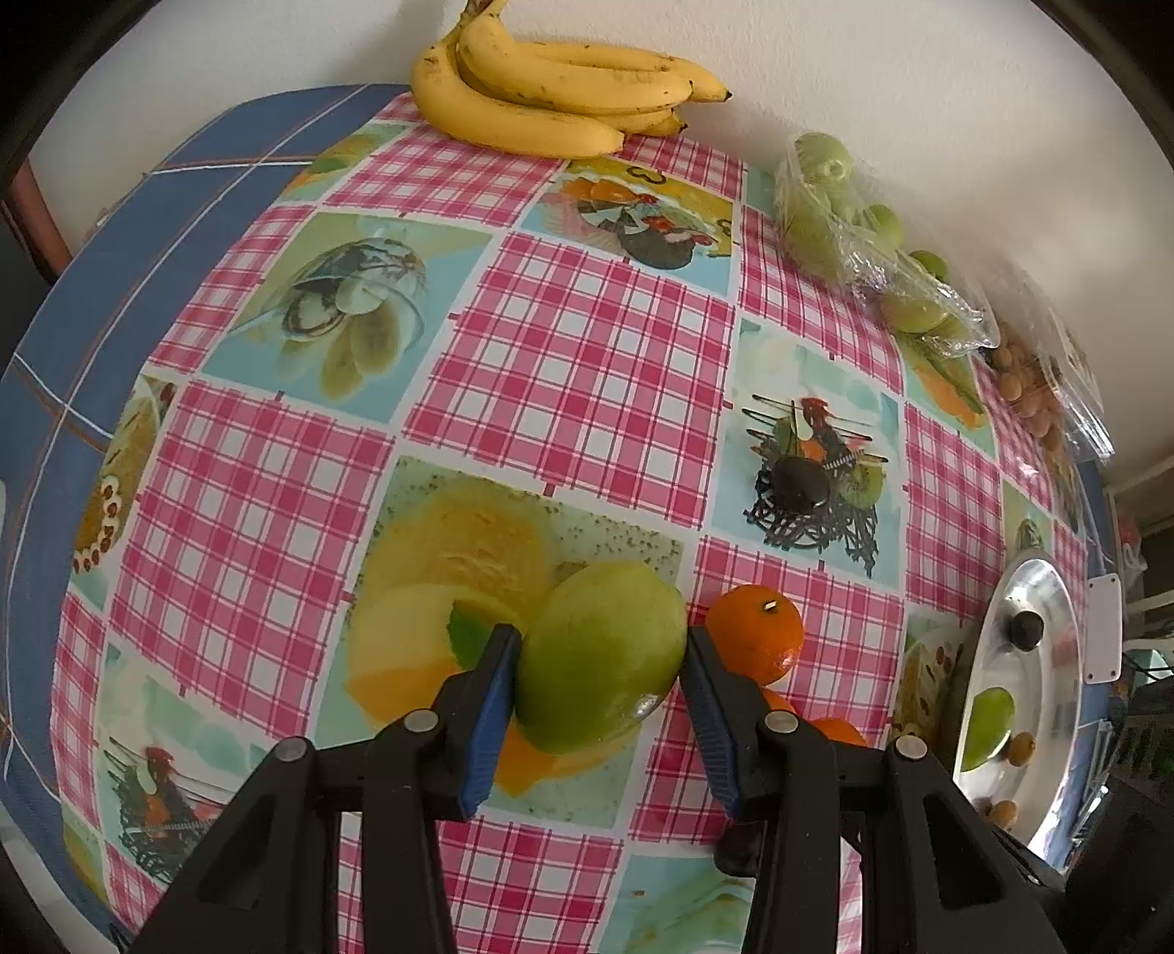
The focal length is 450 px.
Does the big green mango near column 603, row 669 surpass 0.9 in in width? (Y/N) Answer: Y.
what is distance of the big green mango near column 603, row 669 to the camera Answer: It's 95 mm away.
